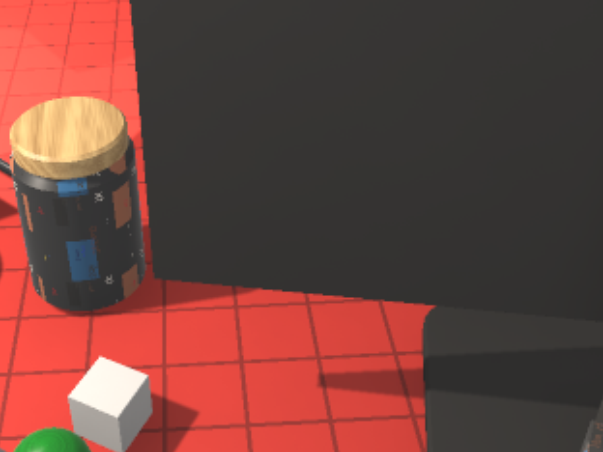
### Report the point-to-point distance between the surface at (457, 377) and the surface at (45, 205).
247 millimeters.

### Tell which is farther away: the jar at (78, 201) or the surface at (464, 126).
The jar at (78, 201).

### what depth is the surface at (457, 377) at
509 millimeters.

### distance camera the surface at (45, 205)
487 millimeters.

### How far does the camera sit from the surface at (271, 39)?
355 millimeters.

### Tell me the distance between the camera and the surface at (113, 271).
528 millimeters.

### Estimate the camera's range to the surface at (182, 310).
552 millimeters.

